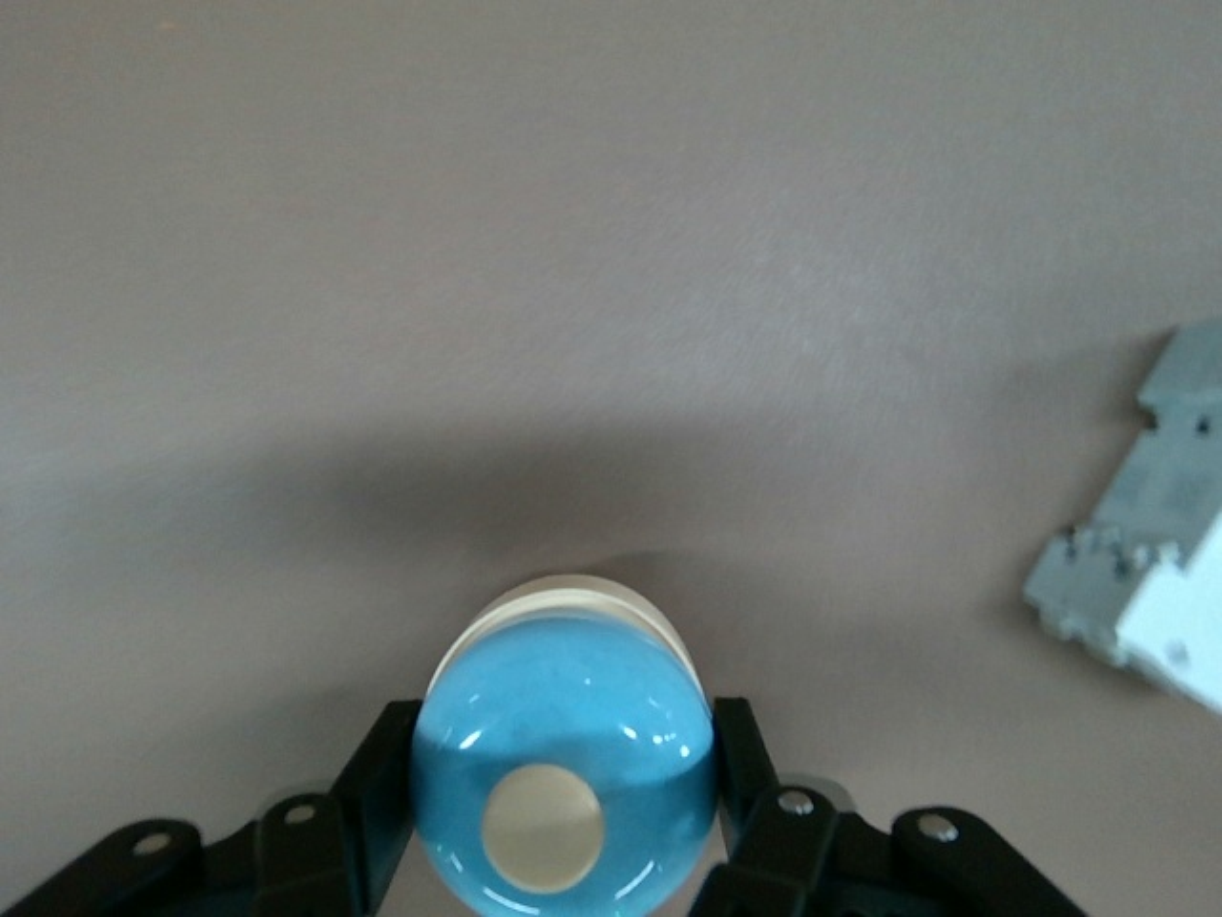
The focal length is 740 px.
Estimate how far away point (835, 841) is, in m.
0.107
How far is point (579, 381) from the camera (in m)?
0.173
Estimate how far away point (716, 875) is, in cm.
9.0
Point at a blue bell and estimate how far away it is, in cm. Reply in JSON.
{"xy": [558, 788], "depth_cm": 12.1}
